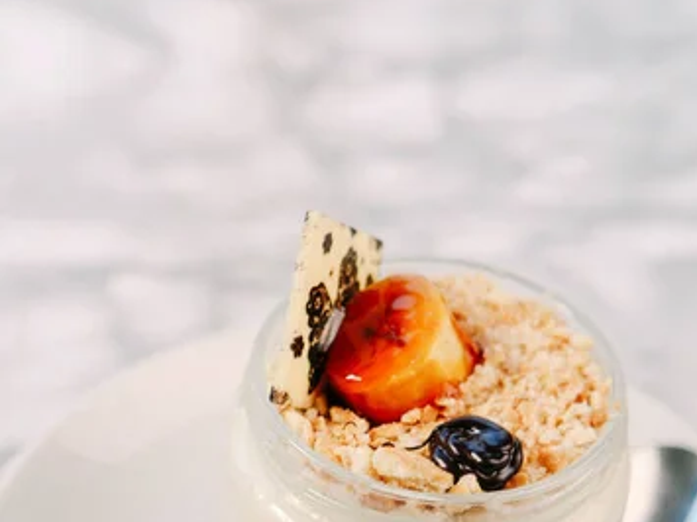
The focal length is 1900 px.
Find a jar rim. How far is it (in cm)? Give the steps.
Pixel: (462, 501)
Opposite edges: (266, 415), (623, 399)
Size in the image = sqrt((623 - 266)^2 + (415 - 399)^2) = 357 px
Actual size ≈ 6.3 cm
Distance = focal length * actual size / size in the image = 1900 * 6.3 / 357 = 33.5 cm
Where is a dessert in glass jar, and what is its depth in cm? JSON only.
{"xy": [421, 497], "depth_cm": 32.3}
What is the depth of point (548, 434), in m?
0.345
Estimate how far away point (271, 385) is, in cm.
35.0
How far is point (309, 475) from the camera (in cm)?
33.4
